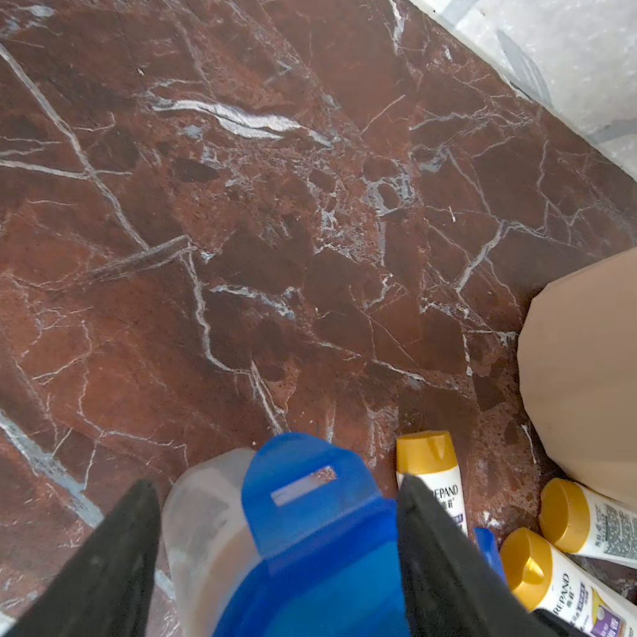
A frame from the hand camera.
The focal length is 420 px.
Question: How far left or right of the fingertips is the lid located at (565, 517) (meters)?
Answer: 0.197 m right.

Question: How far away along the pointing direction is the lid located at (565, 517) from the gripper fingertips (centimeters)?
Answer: 11.6 cm forward.

